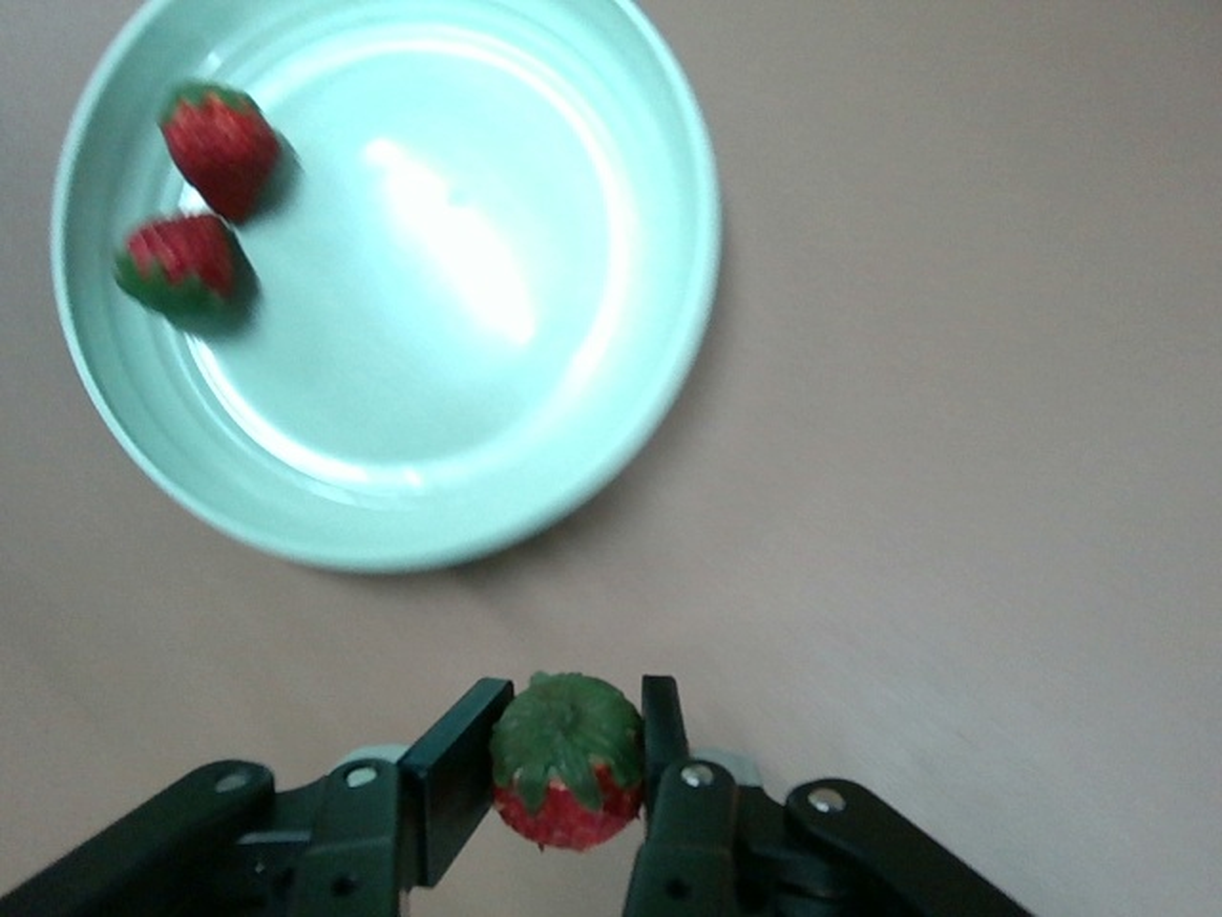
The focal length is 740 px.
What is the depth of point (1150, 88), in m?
0.232
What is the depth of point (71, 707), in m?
0.243
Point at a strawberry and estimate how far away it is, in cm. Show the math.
Pixel: (566, 736)
Opposite edges: (567, 673), (567, 847)
Size in the image = 847 − 673 = 174 px
Actual size ≈ 3.1 cm
Distance = focal length × actual size ÷ size in the image = 740 × 3.1 ÷ 174 = 13.2 cm
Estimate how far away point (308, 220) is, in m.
0.241
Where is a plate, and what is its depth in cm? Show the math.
Pixel: (485, 243)
Opposite edges: (56, 285), (715, 285)
Size in the image = 715 − 56 = 659 px
Actual size ≈ 19.7 cm
Distance = focal length × actual size ÷ size in the image = 740 × 19.7 ÷ 659 = 22.1 cm
